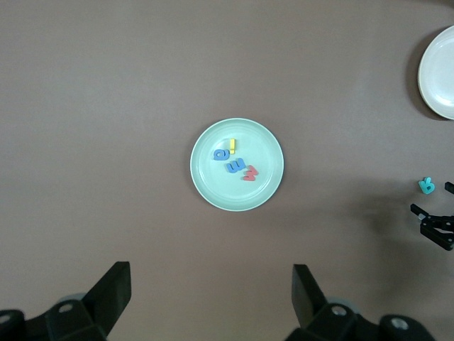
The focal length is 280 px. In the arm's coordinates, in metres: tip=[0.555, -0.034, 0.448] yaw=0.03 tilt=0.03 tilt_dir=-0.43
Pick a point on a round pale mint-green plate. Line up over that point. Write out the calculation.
Round pale mint-green plate: at (223, 188)
Where the gripper would land: (219, 181)
Gap right in the image ~ 0.008 m
Gap up in the image ~ -0.017 m
Image right, in the arm's axes = (cos(yaw), sin(yaw)) = (cos(0.03), sin(0.03)) = (1.000, 0.030)
Image up, in the arm's axes = (-sin(yaw), cos(yaw)) = (-0.030, 1.000)
Move = gap right * image right + gap up * image up = 0.008 * (1.000, 0.030) + (-0.017) * (-0.030, 1.000) = (0.009, -0.017) m
Goal = tip + move = (0.555, -0.034) + (0.009, -0.017) = (0.564, -0.051) m
Distance to move = sqrt(0.009**2 + (-0.017)**2) = 0.019 m
Lined up to begin with (within 0.02 m)? 0.019 < 0.02, so yes
